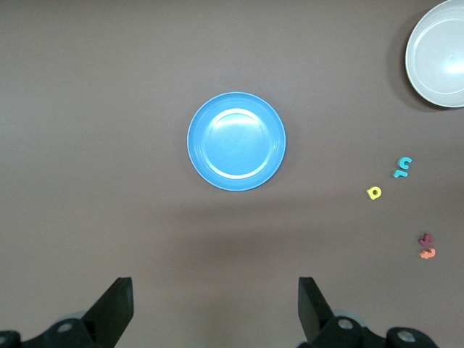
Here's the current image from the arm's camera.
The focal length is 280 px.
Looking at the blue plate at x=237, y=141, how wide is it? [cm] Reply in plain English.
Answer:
From the image, the width of the blue plate at x=237, y=141 is estimated at 20.0 cm.
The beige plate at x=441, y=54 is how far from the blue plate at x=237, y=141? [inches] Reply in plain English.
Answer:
Between the blue plate at x=237, y=141 and the beige plate at x=441, y=54, the distance is 17.2 in.
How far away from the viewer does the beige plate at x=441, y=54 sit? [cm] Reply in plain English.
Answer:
The beige plate at x=441, y=54 appears at a camera distance of 54.7 cm.
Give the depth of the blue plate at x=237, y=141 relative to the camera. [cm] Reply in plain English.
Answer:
The z-distance from the camera to the blue plate at x=237, y=141 is 58.2 cm.
